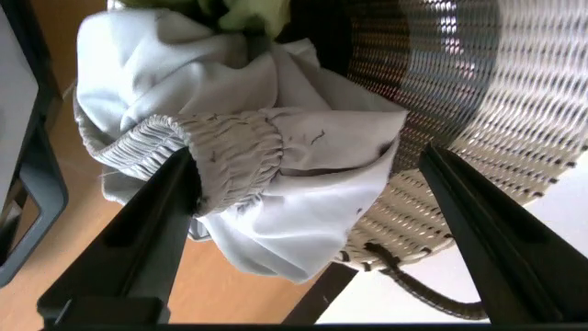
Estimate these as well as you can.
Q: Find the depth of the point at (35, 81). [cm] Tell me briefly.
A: Looks like 29.5 cm.
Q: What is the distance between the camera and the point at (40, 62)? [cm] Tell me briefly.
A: Close to 30.0 cm.
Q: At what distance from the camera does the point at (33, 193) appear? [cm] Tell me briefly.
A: Depth: 33.5 cm.
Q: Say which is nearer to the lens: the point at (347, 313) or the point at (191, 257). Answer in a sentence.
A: That's the point at (191, 257).
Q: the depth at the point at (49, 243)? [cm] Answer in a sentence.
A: I'd estimate 54.5 cm.
